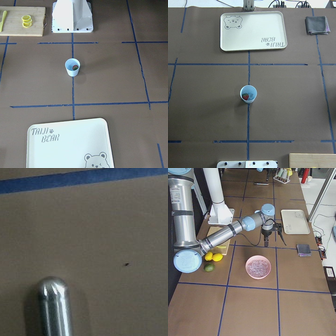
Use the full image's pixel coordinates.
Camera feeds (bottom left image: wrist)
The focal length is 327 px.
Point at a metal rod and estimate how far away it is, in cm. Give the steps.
Pixel: (54, 324)
Edges: (41, 327), (71, 324)
Size in the image = sqrt((71 - 41)**2 + (327 - 324)**2) = 30 px
True size ~ 2.1 cm
Distance from the camera = focal length * true size / size in the image = 327 * 2.1 / 30 = 22.9 cm
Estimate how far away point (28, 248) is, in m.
0.240
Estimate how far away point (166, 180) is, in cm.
23.3
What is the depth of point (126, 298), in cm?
24.2
